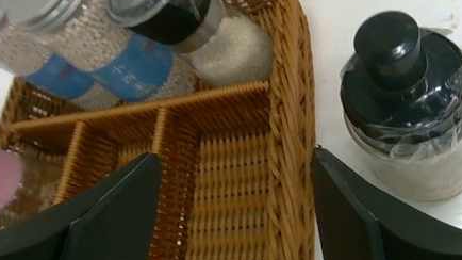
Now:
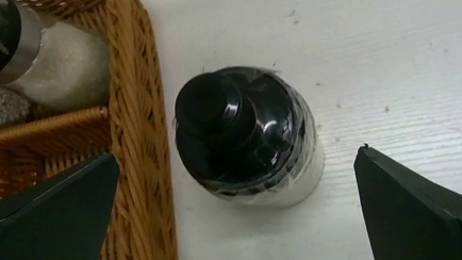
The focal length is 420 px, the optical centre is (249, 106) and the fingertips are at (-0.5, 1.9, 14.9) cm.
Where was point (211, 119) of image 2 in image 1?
[389, 53]
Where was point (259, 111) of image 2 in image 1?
[430, 60]
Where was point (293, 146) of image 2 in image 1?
out of view
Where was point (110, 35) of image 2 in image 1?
[277, 23]
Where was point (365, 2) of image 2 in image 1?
out of view
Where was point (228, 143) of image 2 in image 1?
[399, 84]
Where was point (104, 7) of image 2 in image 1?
[270, 7]
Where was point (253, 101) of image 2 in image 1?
[426, 49]
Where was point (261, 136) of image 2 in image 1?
[430, 84]
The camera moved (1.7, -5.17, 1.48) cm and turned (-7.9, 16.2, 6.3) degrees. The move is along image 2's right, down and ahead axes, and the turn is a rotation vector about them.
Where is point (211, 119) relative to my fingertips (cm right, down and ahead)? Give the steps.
Same point in image 1: (389, 53)
Lens distortion: small
Corrected for the turn = (389, 53) rotated by (7.9, -16.2, -6.3) degrees = (258, -12)
Disparity in y = -12 - 119 = -131 px
Pixels from centre = -12 - 106 = -118 px
Depth = (focal length * move down - pixels from centre * move ahead) / disparity = (420 * (-5.17) - (-118) * 1.48) / (-131) = (-2171.4 - (-174.64)) / (-131) = -1996.76 / (-131) = 15.2 cm
Right of the camera = (x - centre x) * depth / focal length = (211 - 249) * 15.2 / 420 = -1.4 cm
Down from the camera = (y - centre y) * depth / focal length = (119 - 106) * 15.2 / 420 = 0.5 cm
Offset = (right, down, depth) - fingertips = (-1.4, 0.5, 15.2) - (-0.5, 1.9, 14.9) = (-0.9, -1.4, 0.3) cm
Would closing now pinch that exact spot? maybe
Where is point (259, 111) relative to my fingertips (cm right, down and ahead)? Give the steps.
Same point in image 1: (430, 60)
Lens distortion: small
Corrected for the turn = (430, 60) rotated by (7.9, -16.2, -6.3) degrees = (296, -7)
Disparity in y = -7 - 111 = -118 px
Pixels from centre = -7 - 106 = -113 px
Depth = (focal length * move down - pixels from centre * move ahead) / disparity = (420 * (-5.17) - (-113) * 1.48) / (-118) = (-2171.4 - (-167.24)) / (-118) = -2004.16 / (-118) = 17.0 cm
Right of the camera = (x - centre x) * depth / focal length = (259 - 249) * 17.0 / 420 = 0.4 cm
Down from the camera = (y - centre y) * depth / focal length = (111 - 106) * 17.0 / 420 = 0.2 cm
Offset = (right, down, depth) - fingertips = (0.4, 0.2, 17.0) - (-0.5, 1.9, 14.9) = (0.9, -1.7, 2.1) cm
Would closing now pinch that exact spot? no
